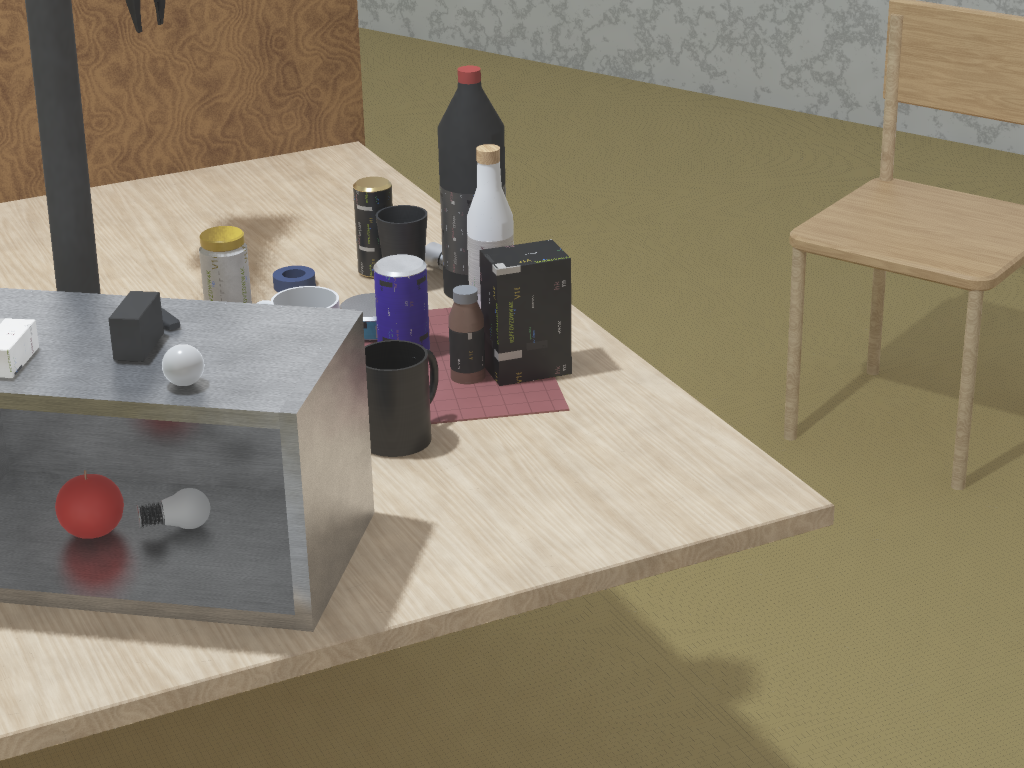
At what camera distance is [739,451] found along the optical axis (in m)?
2.213

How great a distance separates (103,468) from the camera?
2145 mm

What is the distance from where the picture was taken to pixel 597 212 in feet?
17.335

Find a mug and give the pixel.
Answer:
(400, 396)

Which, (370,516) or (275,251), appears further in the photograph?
(275,251)

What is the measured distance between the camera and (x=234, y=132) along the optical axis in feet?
10.213

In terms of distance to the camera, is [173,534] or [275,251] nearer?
[173,534]

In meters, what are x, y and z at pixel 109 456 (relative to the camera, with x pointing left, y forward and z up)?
(0.444, 2.136, -0.080)

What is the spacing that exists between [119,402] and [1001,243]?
95.04 inches

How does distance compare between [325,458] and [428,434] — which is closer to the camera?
[325,458]

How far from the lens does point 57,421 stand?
2129 millimetres

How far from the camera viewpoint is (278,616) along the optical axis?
189.6 centimetres

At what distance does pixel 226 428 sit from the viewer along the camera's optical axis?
2091mm

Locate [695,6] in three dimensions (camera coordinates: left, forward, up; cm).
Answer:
(-57.9, 611.3, 119.1)

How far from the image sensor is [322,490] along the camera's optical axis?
6.212 feet

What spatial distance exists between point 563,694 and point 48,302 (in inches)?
58.57

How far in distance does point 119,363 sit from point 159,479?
0.271 m

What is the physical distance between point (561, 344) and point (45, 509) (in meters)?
0.658

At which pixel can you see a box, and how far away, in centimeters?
(526, 311), 233.9 centimeters
